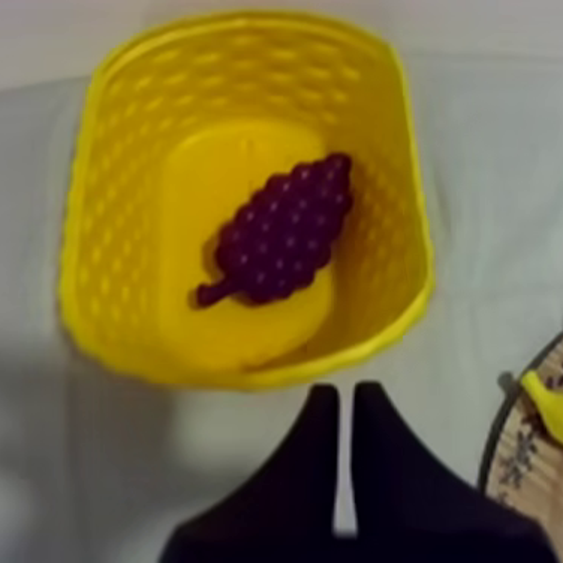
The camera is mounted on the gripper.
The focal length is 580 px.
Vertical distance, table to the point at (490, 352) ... 0.0 centimeters
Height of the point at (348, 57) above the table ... 9.0 centimeters
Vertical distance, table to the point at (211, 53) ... 8.3 centimeters
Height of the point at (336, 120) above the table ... 3.1 centimeters
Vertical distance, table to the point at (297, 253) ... 3.4 centimeters
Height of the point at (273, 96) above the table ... 3.5 centimeters
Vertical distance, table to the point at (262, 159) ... 0.0 centimeters
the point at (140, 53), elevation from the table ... 10.5 centimeters
